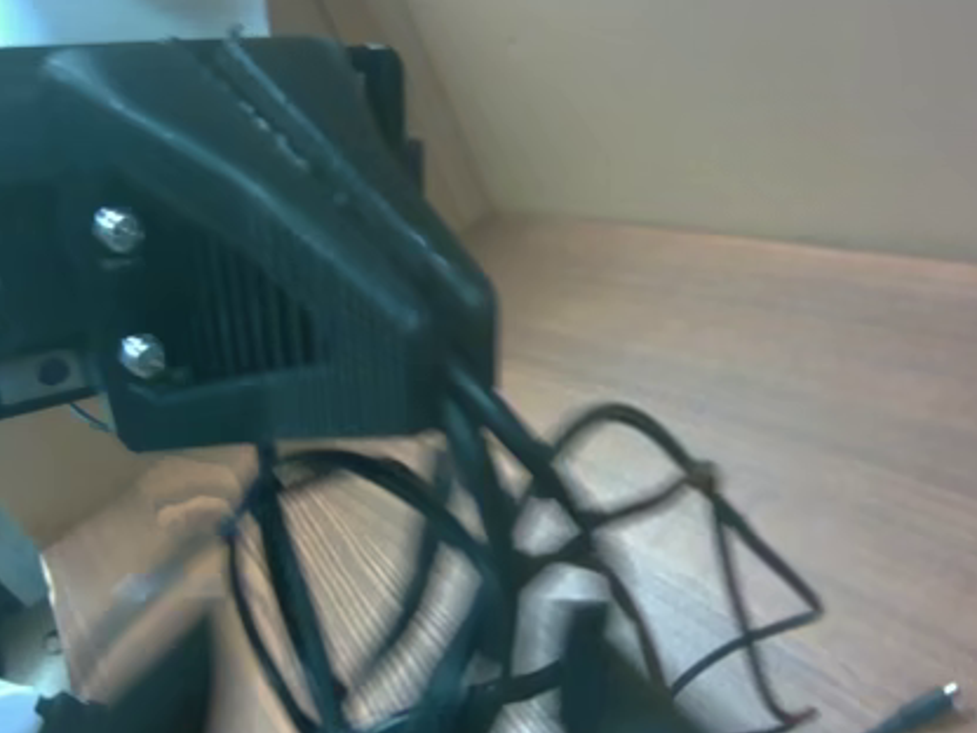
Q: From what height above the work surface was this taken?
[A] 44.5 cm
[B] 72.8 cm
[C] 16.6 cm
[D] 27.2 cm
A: A
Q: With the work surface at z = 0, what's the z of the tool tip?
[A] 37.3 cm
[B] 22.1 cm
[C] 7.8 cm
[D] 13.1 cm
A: A
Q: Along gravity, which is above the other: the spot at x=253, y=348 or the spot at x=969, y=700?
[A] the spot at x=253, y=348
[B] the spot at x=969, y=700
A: A
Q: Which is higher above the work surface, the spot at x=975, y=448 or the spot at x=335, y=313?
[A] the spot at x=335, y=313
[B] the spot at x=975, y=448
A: A
